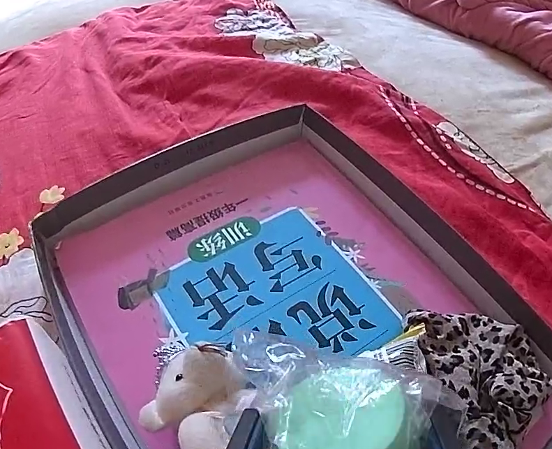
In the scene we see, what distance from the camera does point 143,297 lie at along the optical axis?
24.7cm

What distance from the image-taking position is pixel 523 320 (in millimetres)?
221

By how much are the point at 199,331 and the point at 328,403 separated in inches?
5.66

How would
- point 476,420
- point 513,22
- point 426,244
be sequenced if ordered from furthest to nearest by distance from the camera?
1. point 513,22
2. point 426,244
3. point 476,420

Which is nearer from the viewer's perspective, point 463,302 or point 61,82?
point 463,302

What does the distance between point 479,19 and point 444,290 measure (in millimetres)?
485

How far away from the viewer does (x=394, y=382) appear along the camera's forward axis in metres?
0.10

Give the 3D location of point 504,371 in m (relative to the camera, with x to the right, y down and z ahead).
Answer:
(0.123, 0.077, 0.198)

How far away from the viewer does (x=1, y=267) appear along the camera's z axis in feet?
0.86

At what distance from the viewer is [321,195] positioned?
307 mm

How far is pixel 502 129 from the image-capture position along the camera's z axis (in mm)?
391

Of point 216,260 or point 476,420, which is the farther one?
point 216,260

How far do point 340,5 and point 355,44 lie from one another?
6.03 inches

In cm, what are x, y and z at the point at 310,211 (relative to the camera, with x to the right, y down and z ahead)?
(2.4, -0.9, 29.5)

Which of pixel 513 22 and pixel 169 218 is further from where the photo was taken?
pixel 513 22

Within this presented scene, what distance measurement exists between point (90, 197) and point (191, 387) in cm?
15.8

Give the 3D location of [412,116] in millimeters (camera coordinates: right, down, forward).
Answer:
(116, -98, 357)

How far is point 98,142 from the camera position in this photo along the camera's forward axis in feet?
1.15

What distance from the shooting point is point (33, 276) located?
0.851 ft

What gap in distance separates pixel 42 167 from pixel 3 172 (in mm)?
45

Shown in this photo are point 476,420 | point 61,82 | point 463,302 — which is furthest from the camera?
point 61,82

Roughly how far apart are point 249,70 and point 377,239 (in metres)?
0.22

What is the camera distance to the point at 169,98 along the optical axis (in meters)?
0.39
